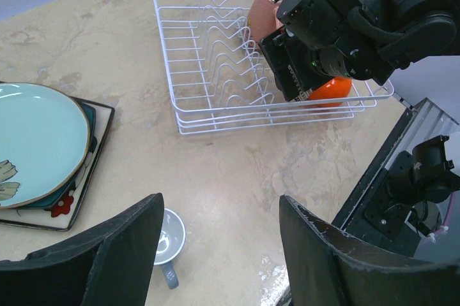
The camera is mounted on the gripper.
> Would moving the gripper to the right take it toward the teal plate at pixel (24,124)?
no
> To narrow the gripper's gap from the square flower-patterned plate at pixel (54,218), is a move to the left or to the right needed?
left
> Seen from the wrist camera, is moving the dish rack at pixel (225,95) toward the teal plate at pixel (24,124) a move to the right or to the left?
left
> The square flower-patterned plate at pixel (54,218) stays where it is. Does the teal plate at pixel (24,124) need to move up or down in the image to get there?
down
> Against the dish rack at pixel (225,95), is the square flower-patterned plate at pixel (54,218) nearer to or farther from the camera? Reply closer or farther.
closer
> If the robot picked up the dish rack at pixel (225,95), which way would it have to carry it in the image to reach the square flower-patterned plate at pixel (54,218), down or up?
down
